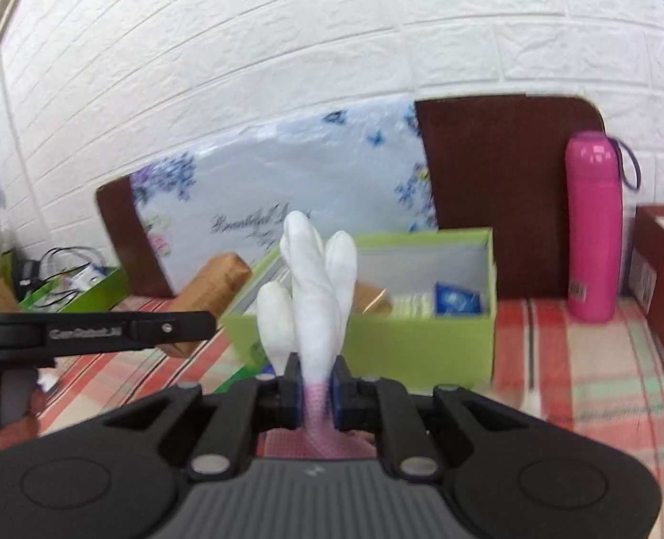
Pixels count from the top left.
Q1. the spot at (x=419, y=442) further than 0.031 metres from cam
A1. yes

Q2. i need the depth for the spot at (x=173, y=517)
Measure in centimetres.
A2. 4.0 centimetres or so.

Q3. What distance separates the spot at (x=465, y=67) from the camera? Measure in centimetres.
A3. 32.3 centimetres from the camera.

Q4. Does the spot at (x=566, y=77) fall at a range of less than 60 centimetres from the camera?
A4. yes

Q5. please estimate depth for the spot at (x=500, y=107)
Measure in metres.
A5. Depth: 0.314 metres.

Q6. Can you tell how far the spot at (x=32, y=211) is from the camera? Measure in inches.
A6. Maybe 31.2 inches.

